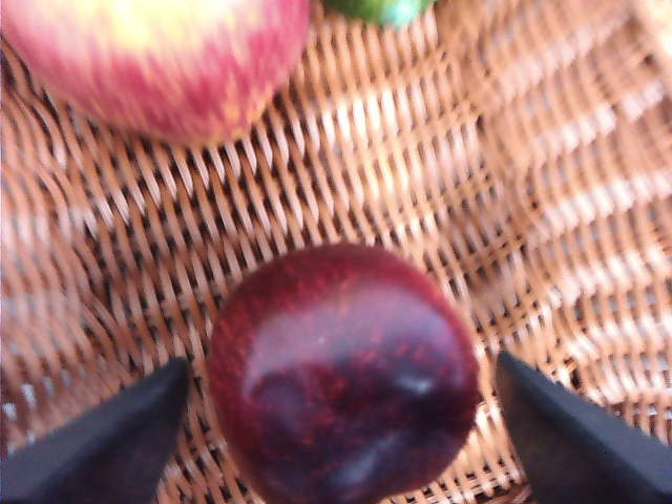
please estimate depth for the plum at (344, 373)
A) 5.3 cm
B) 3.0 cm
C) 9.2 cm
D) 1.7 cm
C
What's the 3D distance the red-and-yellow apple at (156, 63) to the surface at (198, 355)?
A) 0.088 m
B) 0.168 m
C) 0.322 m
A
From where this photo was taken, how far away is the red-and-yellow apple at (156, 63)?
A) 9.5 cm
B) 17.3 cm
A
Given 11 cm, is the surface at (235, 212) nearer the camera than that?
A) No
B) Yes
A
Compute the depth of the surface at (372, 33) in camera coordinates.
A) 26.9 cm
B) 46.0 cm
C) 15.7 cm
C
